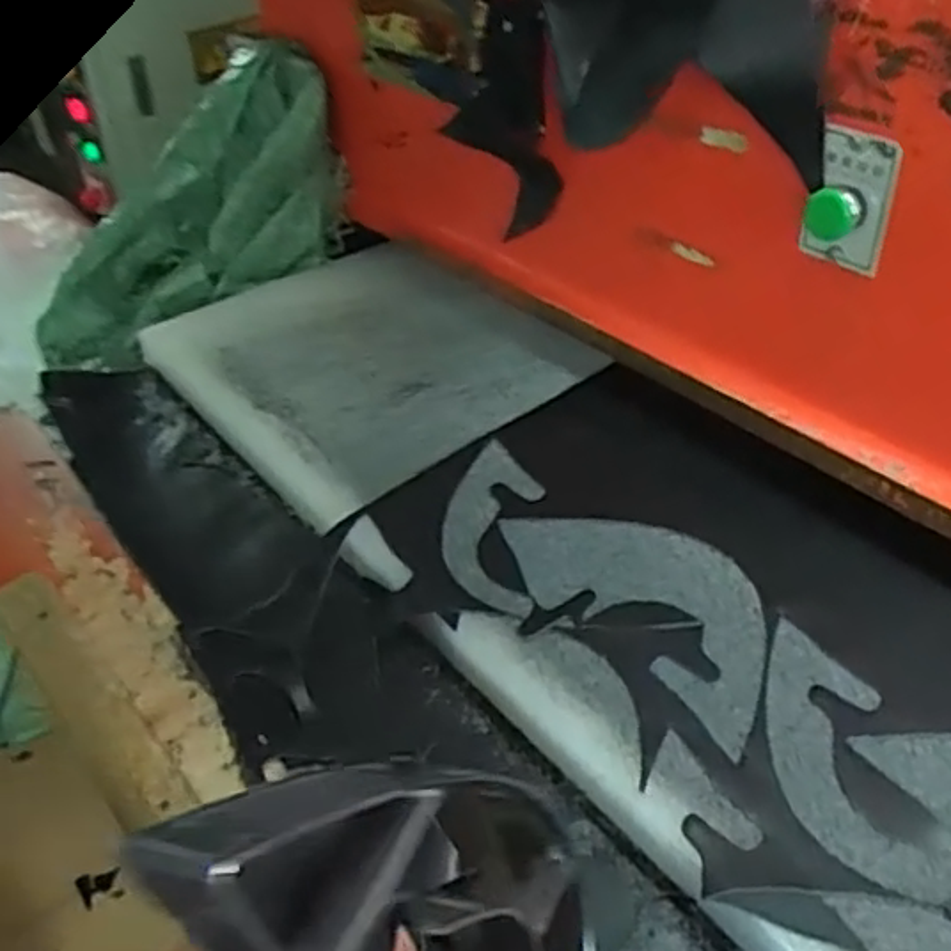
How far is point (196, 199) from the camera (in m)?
0.960
